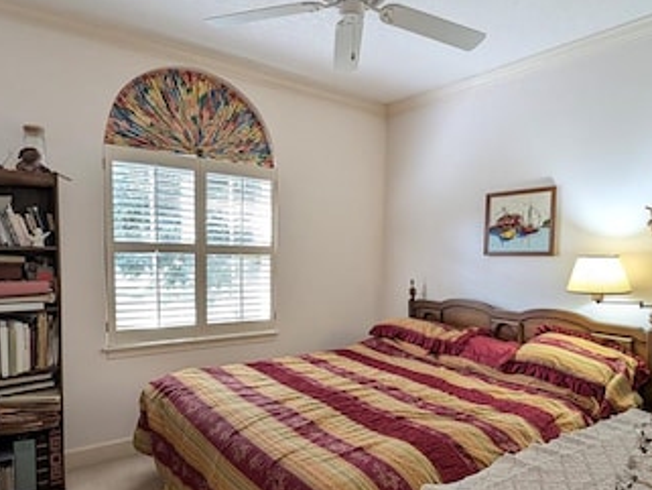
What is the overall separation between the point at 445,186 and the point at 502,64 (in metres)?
1.01

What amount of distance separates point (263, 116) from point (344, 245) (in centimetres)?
127

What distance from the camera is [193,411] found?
2.57 m

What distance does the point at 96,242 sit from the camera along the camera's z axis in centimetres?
354

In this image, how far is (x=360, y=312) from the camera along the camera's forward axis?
15.5 feet

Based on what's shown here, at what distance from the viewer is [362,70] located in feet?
13.0

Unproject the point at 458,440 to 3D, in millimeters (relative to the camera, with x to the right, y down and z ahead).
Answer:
(559, 819, 2023)

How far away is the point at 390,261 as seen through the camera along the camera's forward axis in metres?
4.77

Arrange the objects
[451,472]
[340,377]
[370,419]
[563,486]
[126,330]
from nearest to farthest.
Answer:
[563,486] → [451,472] → [370,419] → [340,377] → [126,330]

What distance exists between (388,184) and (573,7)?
226cm

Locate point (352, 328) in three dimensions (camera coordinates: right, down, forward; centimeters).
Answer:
(27, 78, 467)

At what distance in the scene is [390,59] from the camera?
147 inches

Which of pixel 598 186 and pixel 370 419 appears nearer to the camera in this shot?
pixel 370 419

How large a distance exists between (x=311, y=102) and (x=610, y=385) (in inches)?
123

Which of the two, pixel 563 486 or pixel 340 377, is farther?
pixel 340 377

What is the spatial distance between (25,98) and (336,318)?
8.88 ft

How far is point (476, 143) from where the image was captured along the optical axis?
13.1 feet

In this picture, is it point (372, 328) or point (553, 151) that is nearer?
point (553, 151)

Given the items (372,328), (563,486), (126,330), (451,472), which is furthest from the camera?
(372,328)

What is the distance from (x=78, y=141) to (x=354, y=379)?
7.55 feet

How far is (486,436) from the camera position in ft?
6.86

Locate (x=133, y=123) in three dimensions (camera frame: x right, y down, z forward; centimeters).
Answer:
(-127, -80, 369)

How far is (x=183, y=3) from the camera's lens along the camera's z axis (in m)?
3.11
